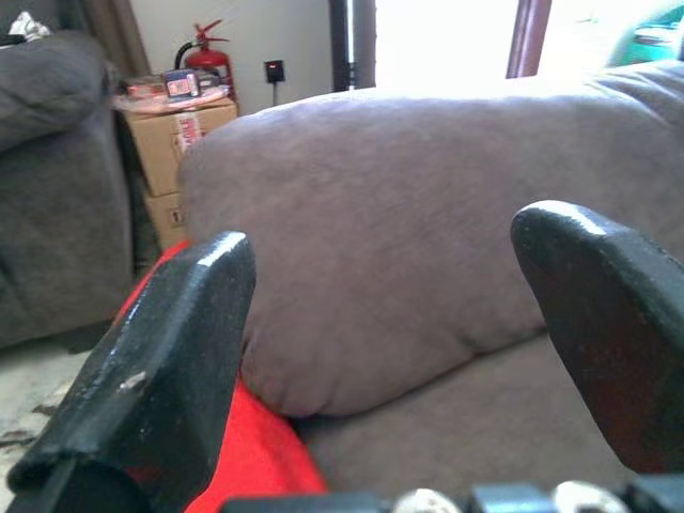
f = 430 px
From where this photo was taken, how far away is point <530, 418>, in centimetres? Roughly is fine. 25 centimetres
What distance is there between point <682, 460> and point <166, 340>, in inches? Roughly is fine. 3 inches
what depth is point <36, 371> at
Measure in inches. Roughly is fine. 34 inches
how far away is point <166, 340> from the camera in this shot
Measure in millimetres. 60 millimetres
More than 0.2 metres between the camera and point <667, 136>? yes
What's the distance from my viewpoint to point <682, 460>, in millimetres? 62 millimetres
